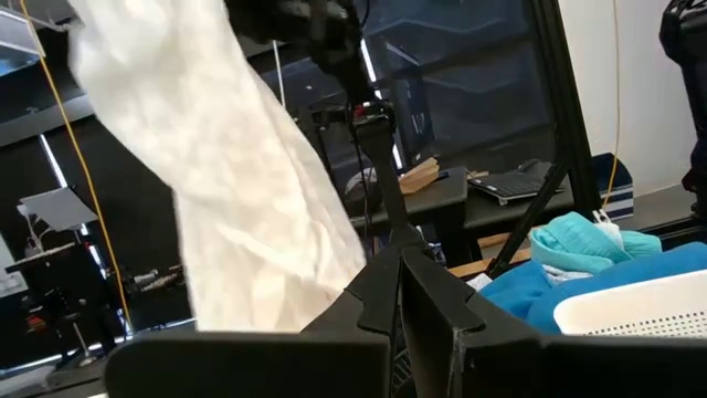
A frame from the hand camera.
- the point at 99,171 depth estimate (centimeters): 325.7
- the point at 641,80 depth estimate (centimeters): 282.6
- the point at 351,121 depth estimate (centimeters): 73.3
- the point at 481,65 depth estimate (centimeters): 302.8
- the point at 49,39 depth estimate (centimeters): 304.6
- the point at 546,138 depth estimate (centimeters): 305.4
